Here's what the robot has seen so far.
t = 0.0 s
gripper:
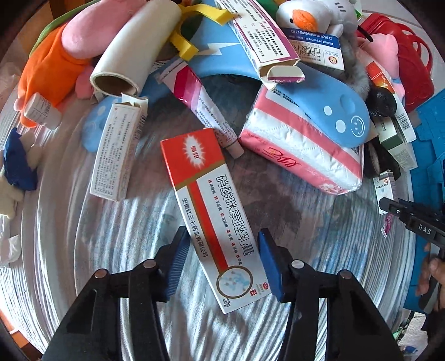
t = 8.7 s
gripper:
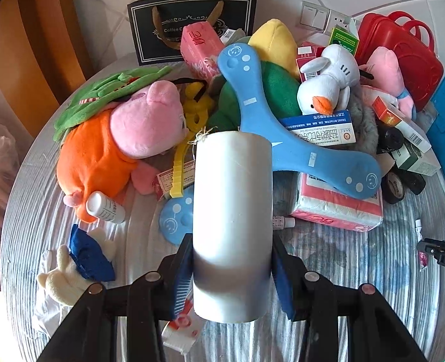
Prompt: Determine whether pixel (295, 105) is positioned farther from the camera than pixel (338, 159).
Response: yes

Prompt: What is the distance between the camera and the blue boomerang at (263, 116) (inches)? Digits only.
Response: 8.1

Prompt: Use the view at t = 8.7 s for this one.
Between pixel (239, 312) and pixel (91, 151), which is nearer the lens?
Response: pixel (239, 312)

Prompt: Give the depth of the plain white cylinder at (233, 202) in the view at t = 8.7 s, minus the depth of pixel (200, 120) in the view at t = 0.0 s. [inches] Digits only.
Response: -1.3

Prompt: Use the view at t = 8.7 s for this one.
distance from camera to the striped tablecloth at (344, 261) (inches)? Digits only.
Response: 7.8

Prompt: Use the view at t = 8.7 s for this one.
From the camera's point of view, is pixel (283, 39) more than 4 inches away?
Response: yes

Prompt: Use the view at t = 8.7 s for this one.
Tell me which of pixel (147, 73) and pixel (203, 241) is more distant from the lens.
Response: pixel (147, 73)

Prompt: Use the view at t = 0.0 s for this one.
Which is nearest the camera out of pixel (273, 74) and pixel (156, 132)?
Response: pixel (273, 74)

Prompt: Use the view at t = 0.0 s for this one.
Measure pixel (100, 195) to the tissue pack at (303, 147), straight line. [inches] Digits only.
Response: 6.0

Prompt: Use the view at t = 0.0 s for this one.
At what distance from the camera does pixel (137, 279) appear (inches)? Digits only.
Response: 2.4

